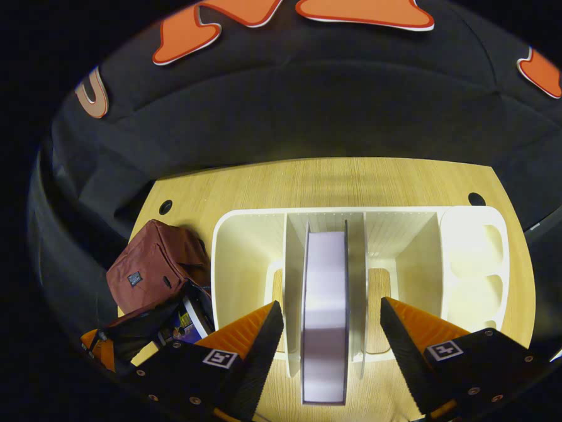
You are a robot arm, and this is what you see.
estimated depth of the book seen at (325,305): 108 mm
depth order the bookshelf seen at (478,254) vs the schoolbag seen at (154,267) - farther: The schoolbag
the table seen at (327,182) range from camera: 434 mm
the spot at pixel (369,330) camera distance: 247 mm
farther from camera (the spot at pixel (212,292) vs the spot at pixel (233,82)): The spot at pixel (233,82)
the spot at pixel (302,182) behind the spot at pixel (343,95) (depth): 203 mm
